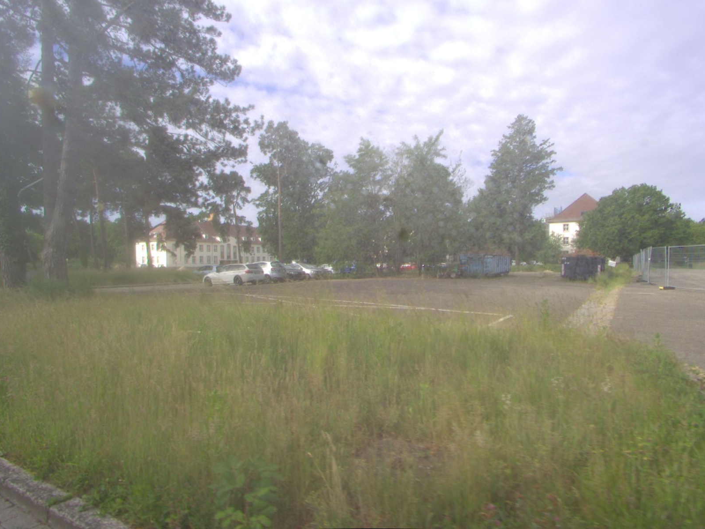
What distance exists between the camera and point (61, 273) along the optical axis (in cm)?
1624

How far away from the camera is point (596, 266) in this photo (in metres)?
27.3

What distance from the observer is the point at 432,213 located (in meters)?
29.7

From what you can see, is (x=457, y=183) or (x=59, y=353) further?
(x=457, y=183)

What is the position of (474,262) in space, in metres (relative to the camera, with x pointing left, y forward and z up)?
(-9.08, 31.72, 0.15)

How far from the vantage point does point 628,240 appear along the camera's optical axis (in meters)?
69.6

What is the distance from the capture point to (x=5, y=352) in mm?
5184

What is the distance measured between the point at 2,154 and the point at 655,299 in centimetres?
2444

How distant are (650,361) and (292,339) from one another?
447 centimetres

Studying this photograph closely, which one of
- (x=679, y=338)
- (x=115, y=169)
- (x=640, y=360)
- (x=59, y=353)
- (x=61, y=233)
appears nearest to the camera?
(x=59, y=353)

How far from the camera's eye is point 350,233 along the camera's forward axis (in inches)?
1270

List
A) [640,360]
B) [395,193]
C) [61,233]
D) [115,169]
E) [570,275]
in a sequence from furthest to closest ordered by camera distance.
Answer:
[395,193], [570,275], [115,169], [61,233], [640,360]

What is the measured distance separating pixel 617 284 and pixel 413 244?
13.4 m

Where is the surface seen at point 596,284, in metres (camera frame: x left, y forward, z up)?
(-14.58, 25.21, -1.13)

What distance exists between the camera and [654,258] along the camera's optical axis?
73.6 ft

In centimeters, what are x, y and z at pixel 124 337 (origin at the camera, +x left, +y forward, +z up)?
(232, 450, -71)

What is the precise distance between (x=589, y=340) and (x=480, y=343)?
210 cm

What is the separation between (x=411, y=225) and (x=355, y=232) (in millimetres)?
4813

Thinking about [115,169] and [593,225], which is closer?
[115,169]

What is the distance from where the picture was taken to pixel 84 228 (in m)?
80.7

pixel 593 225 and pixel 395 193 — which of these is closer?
pixel 395 193

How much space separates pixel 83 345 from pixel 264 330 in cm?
192

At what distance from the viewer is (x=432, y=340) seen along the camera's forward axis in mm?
5001
